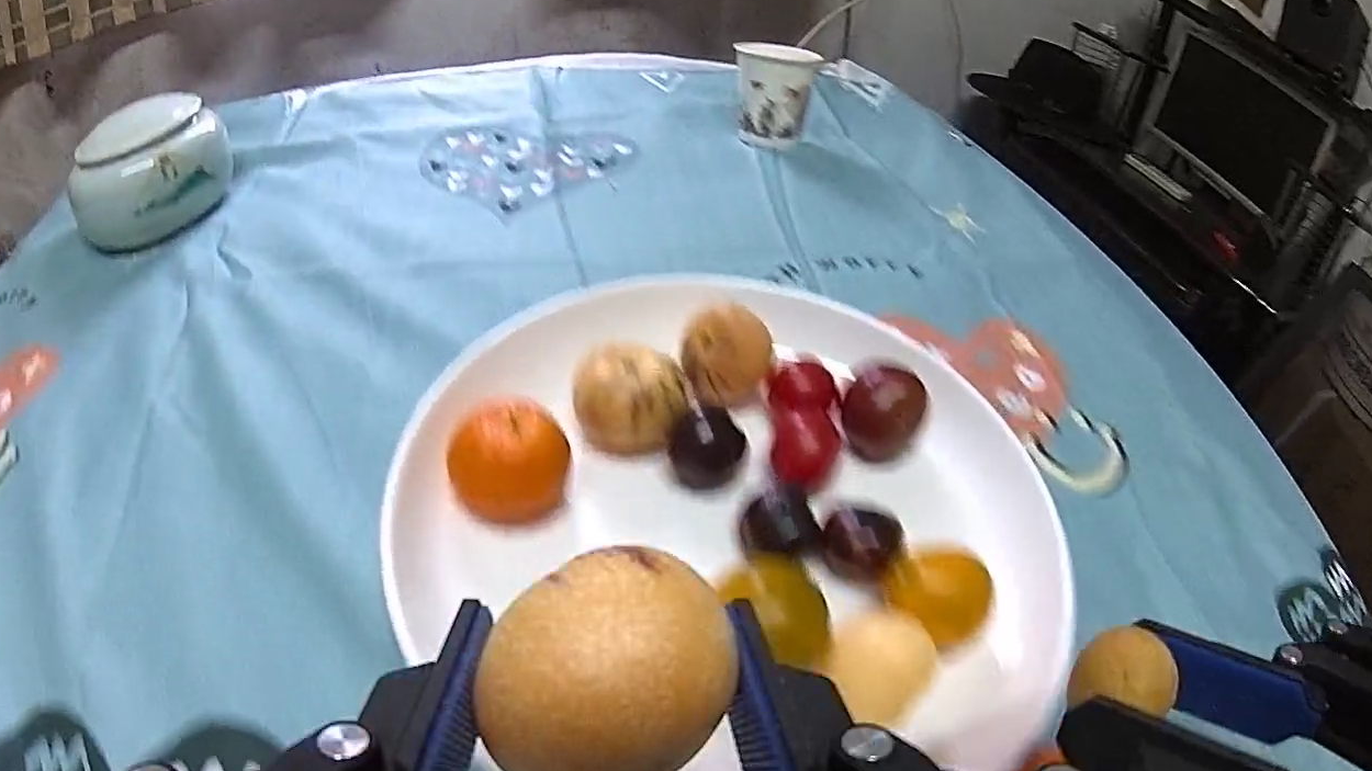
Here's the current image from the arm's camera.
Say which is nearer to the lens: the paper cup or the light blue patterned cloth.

light blue patterned cloth

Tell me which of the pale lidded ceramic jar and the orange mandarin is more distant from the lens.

pale lidded ceramic jar

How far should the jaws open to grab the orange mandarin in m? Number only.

0.045

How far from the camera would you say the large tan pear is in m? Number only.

0.086

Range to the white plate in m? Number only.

0.232

